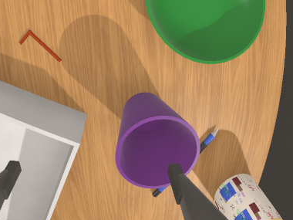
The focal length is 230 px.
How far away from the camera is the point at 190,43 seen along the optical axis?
0.771ft

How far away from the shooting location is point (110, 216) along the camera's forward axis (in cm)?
33.5

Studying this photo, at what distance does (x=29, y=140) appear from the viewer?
262 millimetres

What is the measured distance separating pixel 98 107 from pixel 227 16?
0.186 metres

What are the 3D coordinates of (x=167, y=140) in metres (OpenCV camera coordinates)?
(0.023, 0.033, 0.247)

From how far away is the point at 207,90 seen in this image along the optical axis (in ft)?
0.907

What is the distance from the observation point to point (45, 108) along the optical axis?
22.7 cm

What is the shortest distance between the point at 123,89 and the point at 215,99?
0.384 ft

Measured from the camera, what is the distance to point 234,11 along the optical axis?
0.771 feet

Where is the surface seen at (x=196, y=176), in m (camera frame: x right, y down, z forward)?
(0.076, 0.098, 0.326)

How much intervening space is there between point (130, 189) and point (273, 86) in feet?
0.825

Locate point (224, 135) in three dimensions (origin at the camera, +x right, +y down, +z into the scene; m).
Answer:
(0.109, 0.035, 0.306)

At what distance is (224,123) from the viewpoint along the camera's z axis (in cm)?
29.8

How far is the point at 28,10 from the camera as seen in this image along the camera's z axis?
0.682ft

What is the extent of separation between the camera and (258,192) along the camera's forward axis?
0.293 m
